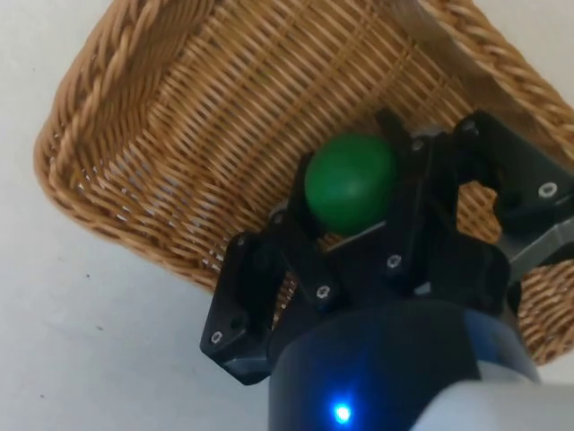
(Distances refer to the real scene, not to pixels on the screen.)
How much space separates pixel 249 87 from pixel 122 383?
29.8 cm

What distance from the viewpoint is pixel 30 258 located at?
0.365 meters

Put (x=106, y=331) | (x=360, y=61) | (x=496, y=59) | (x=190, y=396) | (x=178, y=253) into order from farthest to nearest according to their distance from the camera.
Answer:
(x=190, y=396), (x=106, y=331), (x=178, y=253), (x=360, y=61), (x=496, y=59)

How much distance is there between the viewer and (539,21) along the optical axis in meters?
0.258

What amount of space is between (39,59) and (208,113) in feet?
0.287

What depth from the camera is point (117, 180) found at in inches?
10.91

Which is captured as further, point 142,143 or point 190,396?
point 190,396

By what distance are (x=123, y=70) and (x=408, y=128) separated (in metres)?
0.142

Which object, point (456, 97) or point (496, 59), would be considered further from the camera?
point (456, 97)

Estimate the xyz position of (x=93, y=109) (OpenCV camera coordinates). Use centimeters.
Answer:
(-8.3, -5.0, 23.4)

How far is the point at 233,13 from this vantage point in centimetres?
25.1

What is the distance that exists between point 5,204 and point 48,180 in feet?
0.344

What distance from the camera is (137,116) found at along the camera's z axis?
0.910 feet

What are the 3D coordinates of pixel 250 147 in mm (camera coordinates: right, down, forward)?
(-20, -41, 291)

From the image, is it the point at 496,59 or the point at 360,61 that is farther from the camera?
the point at 360,61

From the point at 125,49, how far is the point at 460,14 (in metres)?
0.132

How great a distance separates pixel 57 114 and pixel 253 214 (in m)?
0.120

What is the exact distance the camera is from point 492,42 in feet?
0.694

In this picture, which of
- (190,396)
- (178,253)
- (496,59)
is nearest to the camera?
(496,59)

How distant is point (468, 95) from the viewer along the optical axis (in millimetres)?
271

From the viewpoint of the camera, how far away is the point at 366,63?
0.262m

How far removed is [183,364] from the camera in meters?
0.438

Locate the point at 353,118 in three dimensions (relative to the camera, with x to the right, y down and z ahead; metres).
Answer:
(0.033, -0.055, 0.279)
